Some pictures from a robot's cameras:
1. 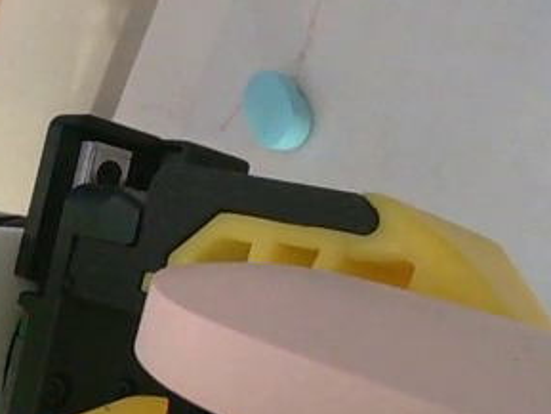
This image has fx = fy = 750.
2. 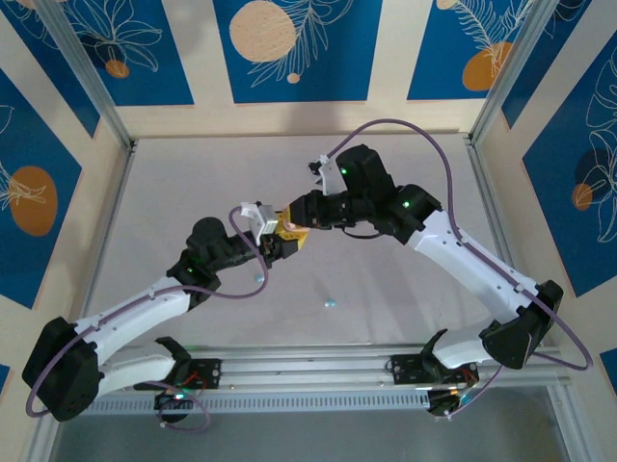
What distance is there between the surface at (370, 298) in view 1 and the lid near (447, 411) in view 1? approx. 27 mm
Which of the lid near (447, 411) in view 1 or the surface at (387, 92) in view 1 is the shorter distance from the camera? the lid near (447, 411) in view 1
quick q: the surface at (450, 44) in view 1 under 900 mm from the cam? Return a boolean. true
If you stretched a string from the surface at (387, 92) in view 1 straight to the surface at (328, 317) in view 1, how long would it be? approx. 413 mm
